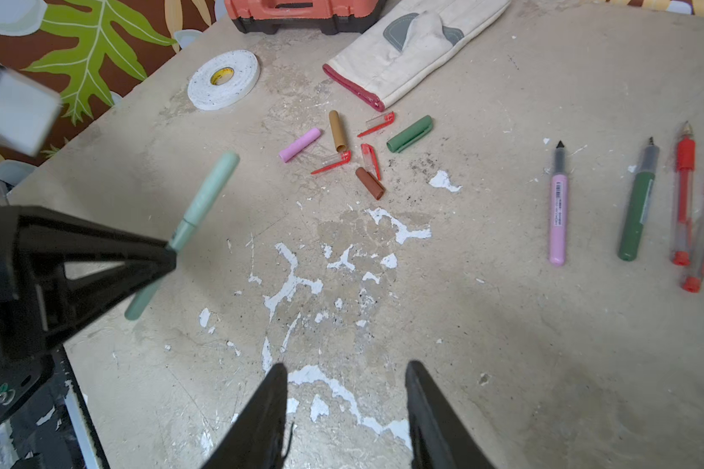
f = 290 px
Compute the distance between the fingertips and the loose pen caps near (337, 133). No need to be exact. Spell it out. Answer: twenty-eight centimetres
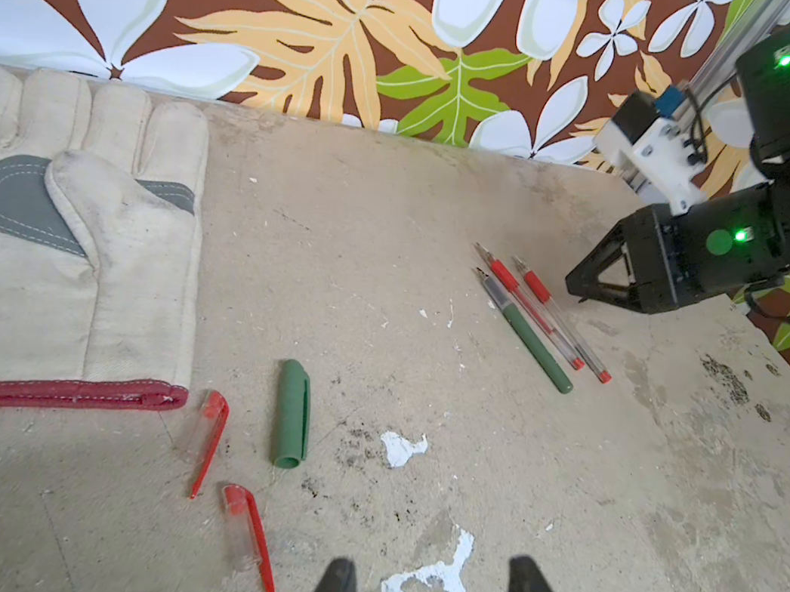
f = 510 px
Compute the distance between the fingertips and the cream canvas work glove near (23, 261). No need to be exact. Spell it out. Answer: twenty-seven centimetres
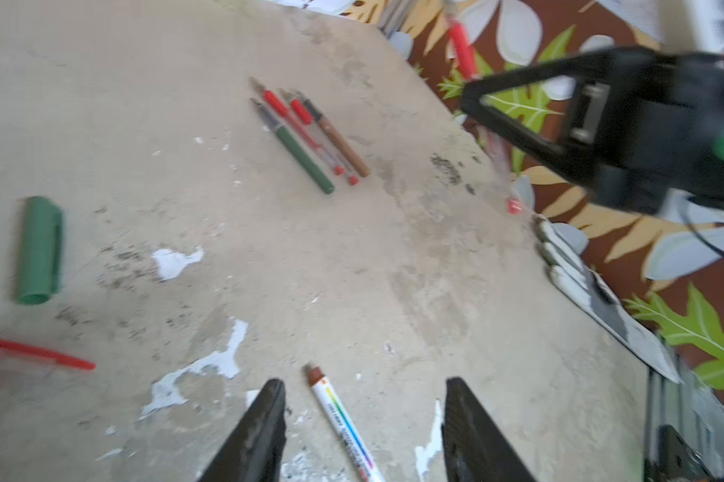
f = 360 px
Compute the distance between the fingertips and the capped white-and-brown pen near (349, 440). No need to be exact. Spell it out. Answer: fifteen centimetres
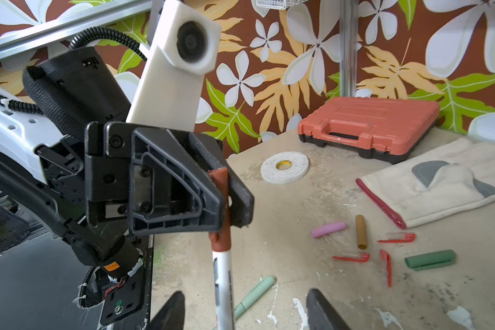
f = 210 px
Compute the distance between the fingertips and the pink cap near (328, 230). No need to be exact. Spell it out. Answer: thirty centimetres
